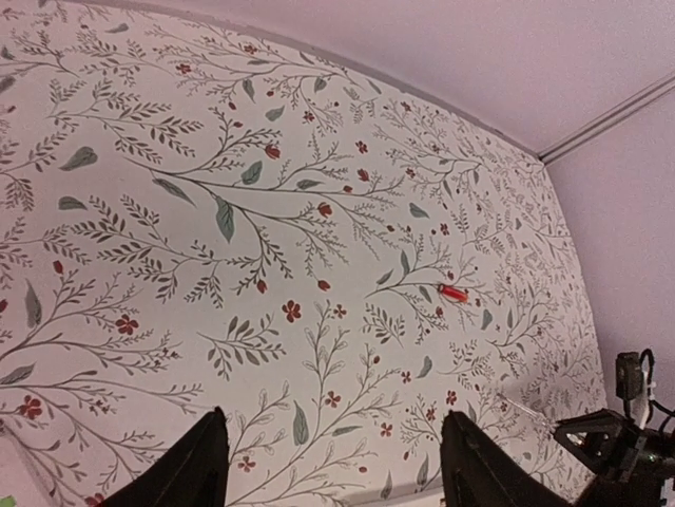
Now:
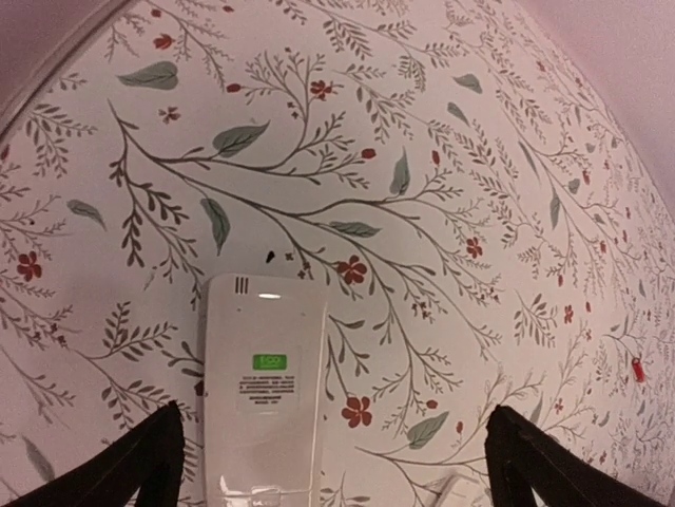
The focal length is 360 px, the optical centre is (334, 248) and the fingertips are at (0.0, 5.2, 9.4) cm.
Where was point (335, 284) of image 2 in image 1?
[24, 424]
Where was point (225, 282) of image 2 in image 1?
out of view
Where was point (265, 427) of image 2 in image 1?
out of view
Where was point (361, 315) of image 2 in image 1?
[54, 438]
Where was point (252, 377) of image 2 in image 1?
out of view
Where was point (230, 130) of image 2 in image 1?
out of view
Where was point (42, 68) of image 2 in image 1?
out of view
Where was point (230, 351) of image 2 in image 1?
out of view
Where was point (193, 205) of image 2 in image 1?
out of view
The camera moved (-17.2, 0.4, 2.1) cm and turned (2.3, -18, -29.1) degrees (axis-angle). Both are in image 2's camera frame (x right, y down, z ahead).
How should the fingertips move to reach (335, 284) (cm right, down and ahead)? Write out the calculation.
Same point in image 1: (24, 424)
Lens distortion: too large to triangulate
Depth by eye ~ 18.3 cm
Right of the camera = (x - centre x) * depth / focal length = (335 - 334) * 18.3 / 360 = 0.1 cm
Down from the camera = (y - centre y) * depth / focal length = (284 - 248) * 18.3 / 360 = 1.8 cm
From the fingertips = (right, down, depth) - fingertips = (0.1, 1.8, 18.3) - (0.0, 5.2, 9.4) = (0.1, -3.4, 8.9) cm
Is that point where the fingertips would close? no
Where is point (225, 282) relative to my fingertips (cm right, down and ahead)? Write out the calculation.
Same point in image 1: out of view, so can't triangulate
Depth by eye ~ 14.6 cm
Right of the camera ~ -4.6 cm
Down from the camera ~ 1.4 cm
From the fingertips = (right, down, depth) - fingertips = (-4.6, 1.4, 14.6) - (0.0, 5.2, 9.4) = (-4.6, -3.8, 5.2) cm
Is that point where the fingertips would close? no
